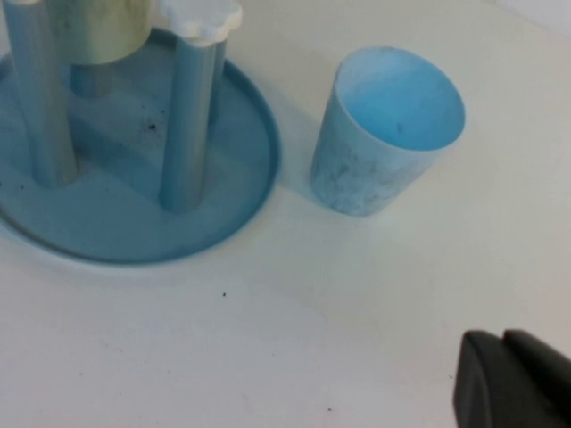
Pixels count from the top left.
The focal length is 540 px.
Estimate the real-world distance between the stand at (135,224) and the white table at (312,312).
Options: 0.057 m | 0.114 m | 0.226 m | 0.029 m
0.114 m
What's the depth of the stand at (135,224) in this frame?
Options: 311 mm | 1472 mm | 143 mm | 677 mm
311 mm
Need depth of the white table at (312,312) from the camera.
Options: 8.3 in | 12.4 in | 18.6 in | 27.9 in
12.4 in
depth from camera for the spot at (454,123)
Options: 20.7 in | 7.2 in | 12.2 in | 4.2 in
12.2 in
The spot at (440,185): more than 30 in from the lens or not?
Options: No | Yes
No
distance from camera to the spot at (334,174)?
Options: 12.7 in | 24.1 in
12.7 in
